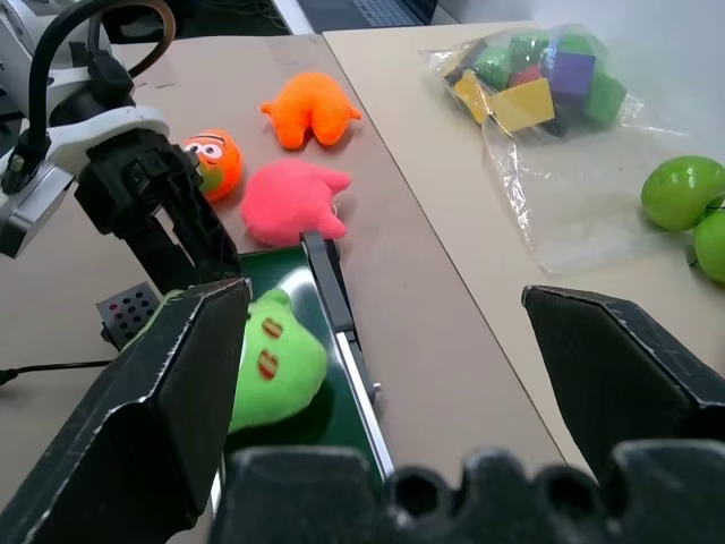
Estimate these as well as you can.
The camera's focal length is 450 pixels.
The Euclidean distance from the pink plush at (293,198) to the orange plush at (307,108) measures 0.159 metres.
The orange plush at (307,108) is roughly 0.098 metres across.
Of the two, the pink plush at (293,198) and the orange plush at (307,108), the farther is the orange plush.
